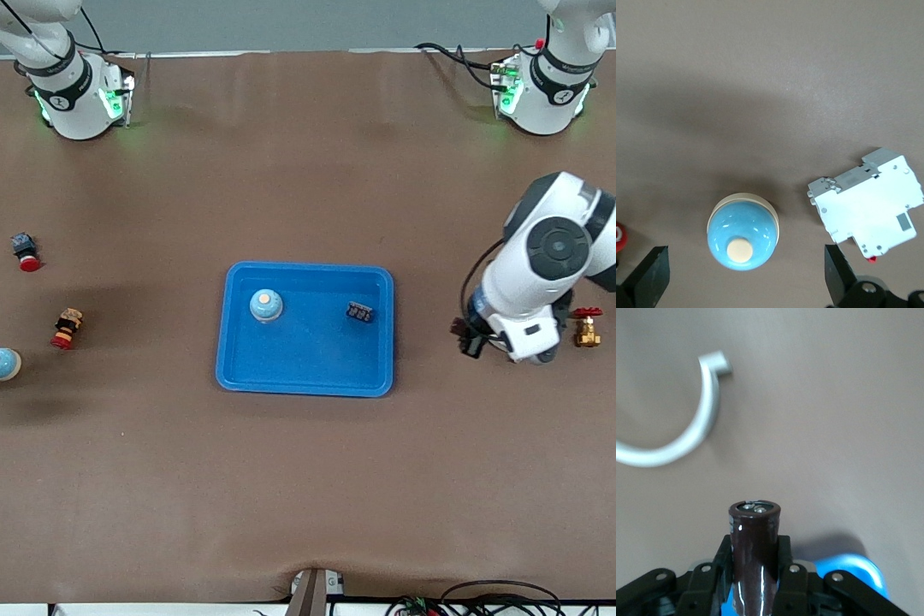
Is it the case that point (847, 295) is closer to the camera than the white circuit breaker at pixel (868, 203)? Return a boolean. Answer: True
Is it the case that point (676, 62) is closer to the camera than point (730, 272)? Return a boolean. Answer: True
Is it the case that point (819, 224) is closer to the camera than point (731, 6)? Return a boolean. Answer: False
